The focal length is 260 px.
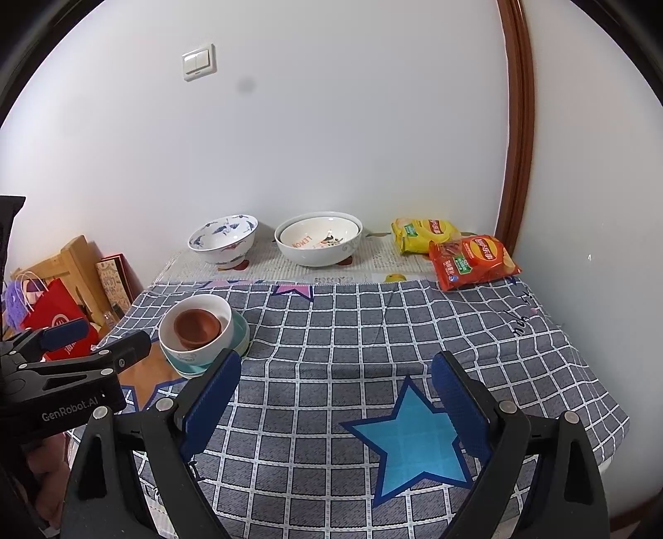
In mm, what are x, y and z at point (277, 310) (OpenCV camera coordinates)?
(-105, 50, 445)

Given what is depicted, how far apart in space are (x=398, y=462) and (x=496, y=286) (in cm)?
40.4

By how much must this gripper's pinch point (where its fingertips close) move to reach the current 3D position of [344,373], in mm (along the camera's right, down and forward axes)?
(9, 85, 195)

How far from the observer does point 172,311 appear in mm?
347

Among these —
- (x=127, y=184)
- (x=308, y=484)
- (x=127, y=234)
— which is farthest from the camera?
(x=127, y=234)

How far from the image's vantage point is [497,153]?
533 mm

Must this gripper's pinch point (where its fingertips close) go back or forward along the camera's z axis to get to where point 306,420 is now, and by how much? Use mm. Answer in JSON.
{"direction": "forward", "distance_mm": 153}

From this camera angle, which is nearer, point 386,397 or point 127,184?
point 386,397

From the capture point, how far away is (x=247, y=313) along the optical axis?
1.440 feet

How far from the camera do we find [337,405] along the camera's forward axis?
0.974 feet

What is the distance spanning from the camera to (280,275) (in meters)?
0.54

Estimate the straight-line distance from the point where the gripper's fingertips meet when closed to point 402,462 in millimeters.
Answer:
205

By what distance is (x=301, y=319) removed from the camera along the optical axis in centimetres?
42.8

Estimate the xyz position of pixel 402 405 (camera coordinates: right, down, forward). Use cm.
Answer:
(8.3, 15.6, 29.0)

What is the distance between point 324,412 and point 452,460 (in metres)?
0.17

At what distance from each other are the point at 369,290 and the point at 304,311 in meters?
0.12

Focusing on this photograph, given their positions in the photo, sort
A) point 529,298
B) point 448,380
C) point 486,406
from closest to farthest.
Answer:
point 486,406 < point 448,380 < point 529,298

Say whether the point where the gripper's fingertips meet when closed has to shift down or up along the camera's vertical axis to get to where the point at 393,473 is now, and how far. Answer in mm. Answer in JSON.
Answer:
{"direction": "down", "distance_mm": 173}

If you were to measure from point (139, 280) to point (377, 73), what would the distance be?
1012mm

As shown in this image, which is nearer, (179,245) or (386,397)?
(386,397)

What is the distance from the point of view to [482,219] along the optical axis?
649mm

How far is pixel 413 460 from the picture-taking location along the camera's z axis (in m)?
0.23

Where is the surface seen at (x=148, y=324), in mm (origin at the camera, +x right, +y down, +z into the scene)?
(-373, 84, 400)

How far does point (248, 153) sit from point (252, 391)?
21.01 inches

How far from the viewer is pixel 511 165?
1.719 ft

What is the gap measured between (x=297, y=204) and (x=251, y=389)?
0.47m

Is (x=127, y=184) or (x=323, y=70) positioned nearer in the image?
(x=323, y=70)
